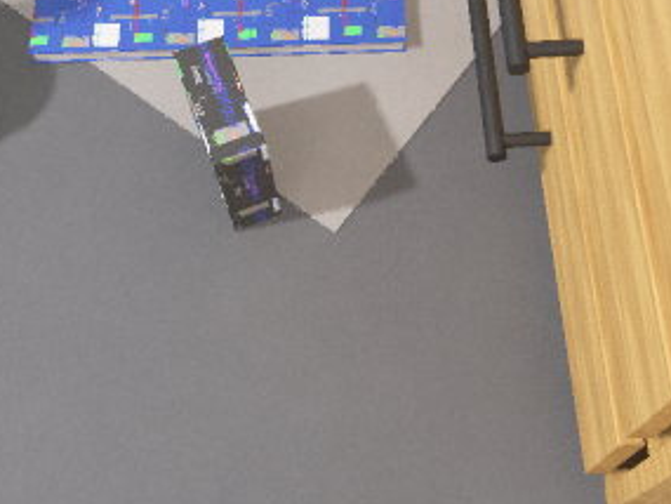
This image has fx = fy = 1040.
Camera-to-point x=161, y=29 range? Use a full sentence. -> From the lens, point x=161, y=29 is about 639 mm away.
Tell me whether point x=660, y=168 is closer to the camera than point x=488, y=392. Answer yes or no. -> yes
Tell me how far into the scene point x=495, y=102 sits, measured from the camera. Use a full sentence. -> From the lens, point x=495, y=102 is about 564 mm away.
